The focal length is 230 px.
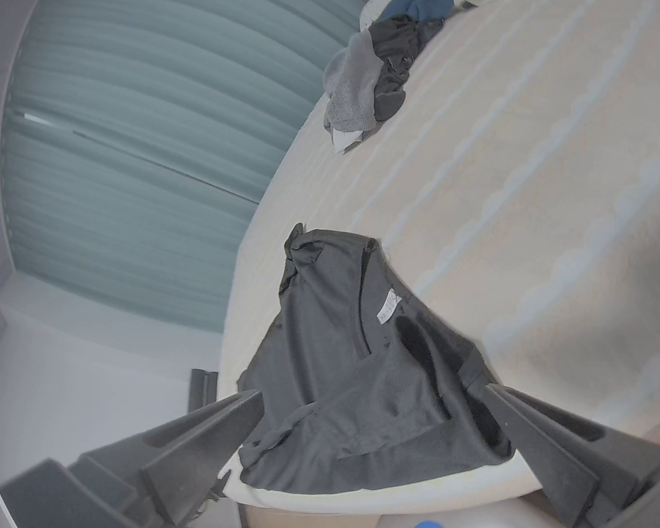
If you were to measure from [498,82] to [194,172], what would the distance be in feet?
5.84

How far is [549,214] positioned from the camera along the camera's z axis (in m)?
0.11

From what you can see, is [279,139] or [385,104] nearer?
[385,104]

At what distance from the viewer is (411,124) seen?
284 mm

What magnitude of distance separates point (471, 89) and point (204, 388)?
2.70 metres

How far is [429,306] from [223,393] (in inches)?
39.06

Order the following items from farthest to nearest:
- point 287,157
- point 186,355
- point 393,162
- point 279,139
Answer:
point 186,355 > point 279,139 > point 287,157 > point 393,162

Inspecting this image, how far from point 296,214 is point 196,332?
8.328 ft

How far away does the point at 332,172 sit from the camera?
0.47 m

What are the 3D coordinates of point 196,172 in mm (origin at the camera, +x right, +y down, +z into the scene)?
(-939, -632, 1486)

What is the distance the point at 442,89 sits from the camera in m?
0.25

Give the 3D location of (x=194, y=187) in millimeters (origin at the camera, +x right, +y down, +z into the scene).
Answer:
(-984, -544, 1556)

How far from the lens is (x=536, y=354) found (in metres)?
0.10

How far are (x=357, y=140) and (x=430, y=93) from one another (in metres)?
0.16

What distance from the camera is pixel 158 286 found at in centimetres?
201.8

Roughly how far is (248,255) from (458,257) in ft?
3.48

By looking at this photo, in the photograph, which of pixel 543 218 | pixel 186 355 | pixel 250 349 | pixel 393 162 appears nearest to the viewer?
pixel 543 218

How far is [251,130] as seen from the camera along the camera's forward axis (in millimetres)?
1389

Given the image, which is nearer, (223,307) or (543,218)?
(543,218)

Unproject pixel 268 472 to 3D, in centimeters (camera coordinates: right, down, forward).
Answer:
(-12.7, 37.6, 33.4)

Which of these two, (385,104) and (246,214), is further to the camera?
(246,214)

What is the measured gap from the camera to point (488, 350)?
0.12 m

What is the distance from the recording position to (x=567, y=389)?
74 mm
